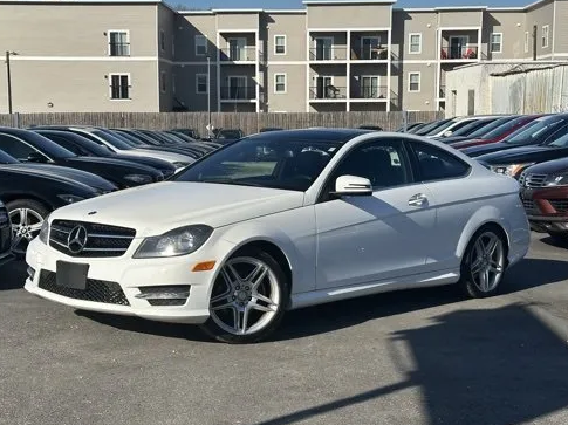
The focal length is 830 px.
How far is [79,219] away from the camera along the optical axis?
6.07m

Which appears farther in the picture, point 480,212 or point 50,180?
point 50,180

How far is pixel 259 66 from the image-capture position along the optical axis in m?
65.2

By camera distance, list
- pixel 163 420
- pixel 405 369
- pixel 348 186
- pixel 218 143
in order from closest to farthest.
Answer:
pixel 163 420, pixel 405 369, pixel 348 186, pixel 218 143

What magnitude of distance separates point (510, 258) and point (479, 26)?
59.6m

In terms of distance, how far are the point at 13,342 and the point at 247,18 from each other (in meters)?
60.4

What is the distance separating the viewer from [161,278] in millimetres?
5637

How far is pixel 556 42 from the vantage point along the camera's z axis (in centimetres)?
5901

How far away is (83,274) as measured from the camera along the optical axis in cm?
585

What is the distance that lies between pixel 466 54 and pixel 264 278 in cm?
6185

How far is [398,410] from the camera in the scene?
468cm

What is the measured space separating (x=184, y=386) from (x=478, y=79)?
146 ft

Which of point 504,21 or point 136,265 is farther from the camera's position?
point 504,21

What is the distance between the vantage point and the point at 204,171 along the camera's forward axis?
7296 mm

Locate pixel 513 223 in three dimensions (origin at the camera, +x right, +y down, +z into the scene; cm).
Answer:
(223, 10, 809)

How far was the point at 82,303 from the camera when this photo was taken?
232 inches

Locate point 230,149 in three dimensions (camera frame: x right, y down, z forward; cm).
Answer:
(-50, -58, 765)

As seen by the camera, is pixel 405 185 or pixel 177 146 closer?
pixel 405 185

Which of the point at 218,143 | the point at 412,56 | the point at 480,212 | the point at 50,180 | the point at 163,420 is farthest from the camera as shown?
the point at 412,56

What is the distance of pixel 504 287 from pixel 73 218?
453cm

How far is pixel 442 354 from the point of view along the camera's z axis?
19.2ft

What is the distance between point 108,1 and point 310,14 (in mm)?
15357

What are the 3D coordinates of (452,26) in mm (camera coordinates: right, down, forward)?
(13035, -14389, 64666)
